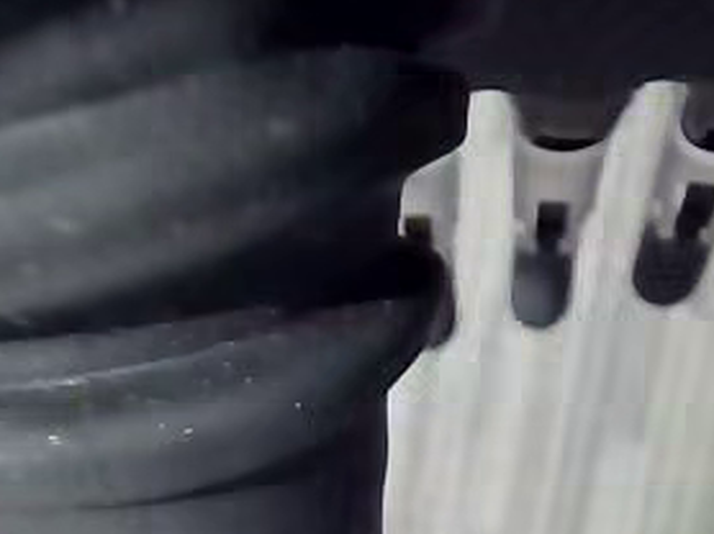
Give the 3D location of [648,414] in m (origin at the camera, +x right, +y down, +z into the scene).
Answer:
(0.227, 0.113, 0.575)

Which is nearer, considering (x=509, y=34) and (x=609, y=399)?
(x=509, y=34)

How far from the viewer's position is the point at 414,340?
0.236 ft

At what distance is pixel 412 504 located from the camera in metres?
0.685

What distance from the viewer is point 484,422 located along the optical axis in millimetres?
653

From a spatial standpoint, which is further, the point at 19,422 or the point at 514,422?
the point at 514,422

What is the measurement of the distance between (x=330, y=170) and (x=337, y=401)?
19mm

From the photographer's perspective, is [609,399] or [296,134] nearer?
[296,134]

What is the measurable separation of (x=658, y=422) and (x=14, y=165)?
0.589m

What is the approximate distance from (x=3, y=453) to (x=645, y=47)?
7.8 centimetres

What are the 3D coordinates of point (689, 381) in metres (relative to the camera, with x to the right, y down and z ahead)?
(0.253, 0.085, 0.561)

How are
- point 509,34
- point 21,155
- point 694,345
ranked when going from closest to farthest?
point 21,155 < point 509,34 < point 694,345

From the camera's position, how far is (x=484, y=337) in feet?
2.169

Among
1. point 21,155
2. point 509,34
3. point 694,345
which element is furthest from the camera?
point 694,345

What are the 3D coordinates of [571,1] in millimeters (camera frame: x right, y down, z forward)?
(22, -27, 82)

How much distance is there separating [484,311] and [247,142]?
24.43 inches

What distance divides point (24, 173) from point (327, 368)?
0.98 inches

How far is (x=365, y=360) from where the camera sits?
6.6cm

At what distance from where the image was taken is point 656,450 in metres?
0.569

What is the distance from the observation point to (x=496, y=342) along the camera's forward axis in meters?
0.654

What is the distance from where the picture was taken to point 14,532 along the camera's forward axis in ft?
0.214

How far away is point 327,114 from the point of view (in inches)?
2.30
